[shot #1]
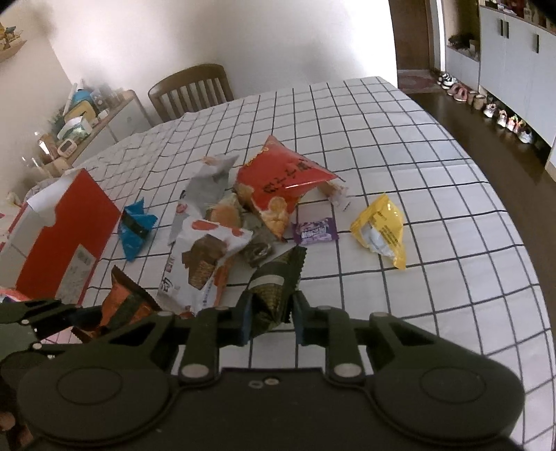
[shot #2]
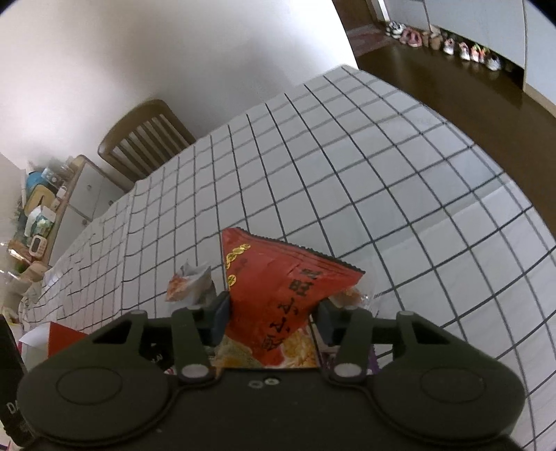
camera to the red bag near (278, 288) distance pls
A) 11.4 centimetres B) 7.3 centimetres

A)

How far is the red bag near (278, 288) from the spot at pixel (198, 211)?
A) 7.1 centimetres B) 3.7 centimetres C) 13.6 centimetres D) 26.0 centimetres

D)

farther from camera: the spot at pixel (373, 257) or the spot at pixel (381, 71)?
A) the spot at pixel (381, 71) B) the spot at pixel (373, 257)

A)

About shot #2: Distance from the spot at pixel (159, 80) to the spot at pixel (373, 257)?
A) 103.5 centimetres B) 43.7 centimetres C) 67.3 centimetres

A)

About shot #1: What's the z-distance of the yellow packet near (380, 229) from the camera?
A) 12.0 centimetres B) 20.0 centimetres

B)

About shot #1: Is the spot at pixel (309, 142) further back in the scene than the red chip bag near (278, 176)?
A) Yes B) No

A)

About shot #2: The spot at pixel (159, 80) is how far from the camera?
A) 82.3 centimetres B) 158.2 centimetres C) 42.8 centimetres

A)

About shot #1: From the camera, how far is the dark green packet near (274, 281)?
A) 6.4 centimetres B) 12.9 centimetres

B)

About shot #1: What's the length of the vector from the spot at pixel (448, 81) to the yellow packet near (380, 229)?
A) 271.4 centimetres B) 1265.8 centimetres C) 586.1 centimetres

A)

